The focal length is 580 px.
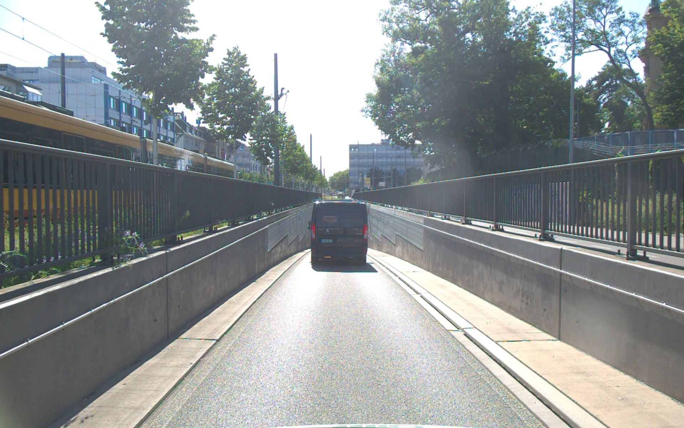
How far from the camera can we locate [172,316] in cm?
711

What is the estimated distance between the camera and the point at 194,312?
324 inches

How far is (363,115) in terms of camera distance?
6050 centimetres

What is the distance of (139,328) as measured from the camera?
5925mm

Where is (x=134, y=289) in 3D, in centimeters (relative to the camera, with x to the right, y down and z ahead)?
(-213, 75, 574)

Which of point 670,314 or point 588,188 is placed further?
point 588,188

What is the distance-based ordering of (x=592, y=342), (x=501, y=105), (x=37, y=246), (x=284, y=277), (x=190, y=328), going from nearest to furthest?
1. (x=37, y=246)
2. (x=592, y=342)
3. (x=190, y=328)
4. (x=284, y=277)
5. (x=501, y=105)

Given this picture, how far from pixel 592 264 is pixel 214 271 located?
593cm

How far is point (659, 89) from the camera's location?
114 feet

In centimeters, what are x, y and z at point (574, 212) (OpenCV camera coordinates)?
(292, 2, 740)

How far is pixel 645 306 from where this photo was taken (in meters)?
5.30

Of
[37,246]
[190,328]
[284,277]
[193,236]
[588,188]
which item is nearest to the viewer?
[37,246]

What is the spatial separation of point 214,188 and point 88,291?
6161mm

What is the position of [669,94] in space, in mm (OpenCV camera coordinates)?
(18629, -6395, 33313)

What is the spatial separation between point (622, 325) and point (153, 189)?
216 inches

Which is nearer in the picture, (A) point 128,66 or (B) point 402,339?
(B) point 402,339

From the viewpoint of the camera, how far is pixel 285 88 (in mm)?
38039

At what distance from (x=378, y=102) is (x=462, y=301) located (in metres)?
48.8

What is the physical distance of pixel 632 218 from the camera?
5.94m

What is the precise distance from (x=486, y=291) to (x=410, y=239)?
10291 millimetres

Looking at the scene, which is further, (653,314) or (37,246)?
(653,314)

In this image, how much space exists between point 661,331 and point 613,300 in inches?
34.6

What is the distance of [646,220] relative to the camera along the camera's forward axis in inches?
226
